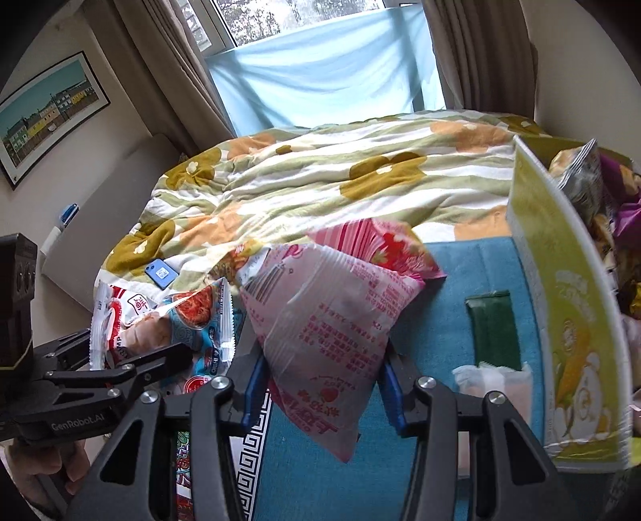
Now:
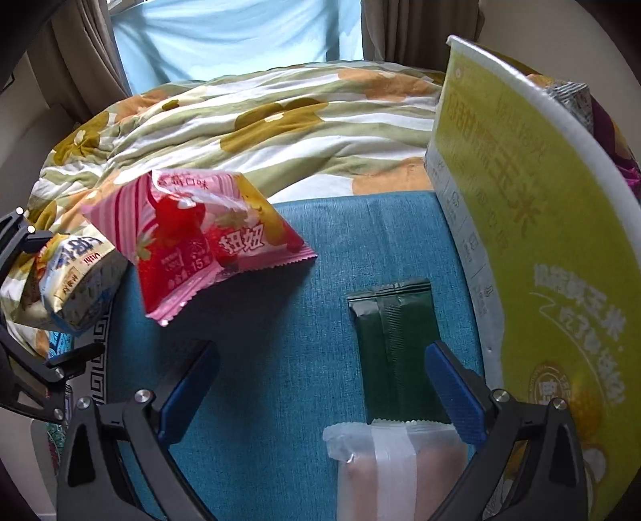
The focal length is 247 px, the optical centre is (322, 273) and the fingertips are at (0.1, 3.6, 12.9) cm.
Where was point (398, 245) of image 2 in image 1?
[491, 270]
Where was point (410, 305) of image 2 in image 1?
[499, 303]
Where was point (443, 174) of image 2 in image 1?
[516, 225]
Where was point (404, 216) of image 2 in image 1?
[495, 253]
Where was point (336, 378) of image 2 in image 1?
[458, 343]
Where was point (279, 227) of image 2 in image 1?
[428, 257]
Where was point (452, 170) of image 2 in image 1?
[521, 223]
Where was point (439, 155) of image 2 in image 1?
[511, 215]
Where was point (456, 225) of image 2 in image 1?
[523, 257]
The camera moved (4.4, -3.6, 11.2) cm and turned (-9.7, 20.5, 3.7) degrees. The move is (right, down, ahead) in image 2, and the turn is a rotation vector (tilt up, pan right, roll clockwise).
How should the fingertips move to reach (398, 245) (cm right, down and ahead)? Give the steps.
In image 1: (491, 270)
Lens distortion: large, but it mostly cancels out here
Without the rotation = (491, 270) rotated by (9.7, -20.5, -3.7) degrees = (383, 224)
Parallax in y = 224 − 245 = -21 px
Pixels from centre = 224 − 273 = -49 px
Depth = (focal length × move down − pixels from centre × move ahead) ÷ parallax = (247 × (-3.6) − (-49) × 11.2) ÷ (-21) = (-889.2 − (-548.8)) ÷ (-21) = -340.4 ÷ (-21) = 16.2 cm
Right of the camera ≈ 5.2 cm
Down from the camera ≈ -1.9 cm
Offset = (right, down, depth) − fingertips = (5.2, -1.9, 16.2) − (0.1, 3.6, 12.9) = (5.1, -5.5, 3.3) cm
Between the fingers? no
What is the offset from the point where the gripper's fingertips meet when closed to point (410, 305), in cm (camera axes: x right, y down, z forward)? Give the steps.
In image 1: (499, 303)
Lens distortion: too large to triangulate
Depth by eye ≈ 13.9 cm
Right of the camera ≈ 5.2 cm
Down from the camera ≈ 1.9 cm
Offset = (right, down, depth) − fingertips = (5.2, 1.9, 13.9) − (0.1, 3.6, 12.9) = (5.1, -1.7, 1.0) cm
Between the fingers? no
